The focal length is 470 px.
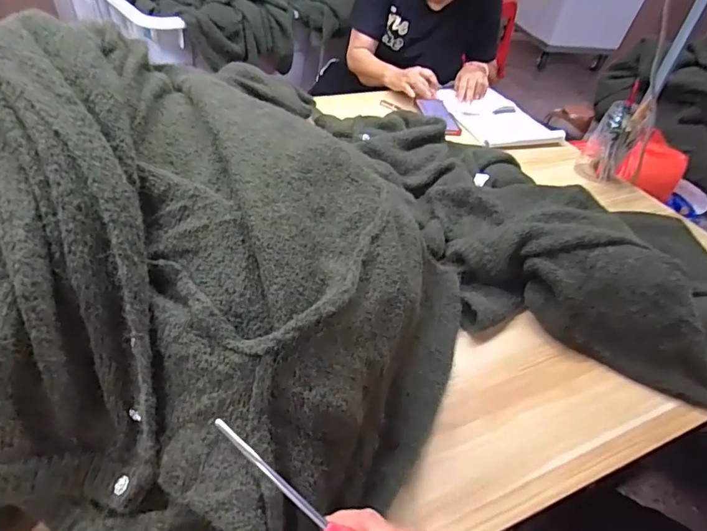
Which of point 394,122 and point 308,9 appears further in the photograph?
point 308,9

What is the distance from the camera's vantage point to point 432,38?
131.2 centimetres

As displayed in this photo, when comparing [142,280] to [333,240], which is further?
[333,240]

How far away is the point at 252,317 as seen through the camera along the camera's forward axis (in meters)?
0.399

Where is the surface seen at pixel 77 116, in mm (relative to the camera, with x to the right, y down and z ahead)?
(-240, -130, 388)

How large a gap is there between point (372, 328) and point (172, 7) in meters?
1.299

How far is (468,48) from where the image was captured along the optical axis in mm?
1353

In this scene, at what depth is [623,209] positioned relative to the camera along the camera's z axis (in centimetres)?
94.9

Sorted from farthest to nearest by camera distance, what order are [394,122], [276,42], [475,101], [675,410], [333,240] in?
1. [276,42]
2. [475,101]
3. [394,122]
4. [675,410]
5. [333,240]

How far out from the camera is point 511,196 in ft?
2.687

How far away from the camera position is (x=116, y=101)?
41.9 cm

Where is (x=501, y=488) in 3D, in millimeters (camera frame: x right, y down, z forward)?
(159, 241, 517)

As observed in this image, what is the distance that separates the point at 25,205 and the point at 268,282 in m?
0.206

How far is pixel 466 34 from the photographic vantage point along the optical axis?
1322 millimetres

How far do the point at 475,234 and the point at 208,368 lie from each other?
478 mm

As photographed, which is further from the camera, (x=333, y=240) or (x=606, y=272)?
(x=606, y=272)

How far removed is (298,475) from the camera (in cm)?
38.2

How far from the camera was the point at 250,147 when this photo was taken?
46.9 cm

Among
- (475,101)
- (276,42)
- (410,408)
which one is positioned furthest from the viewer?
(276,42)

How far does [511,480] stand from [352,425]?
228mm

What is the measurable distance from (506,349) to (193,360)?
44.2cm

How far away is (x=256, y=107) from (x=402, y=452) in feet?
1.412

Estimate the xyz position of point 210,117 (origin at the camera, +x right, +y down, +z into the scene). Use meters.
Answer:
(-0.154, -0.159, 0.490)
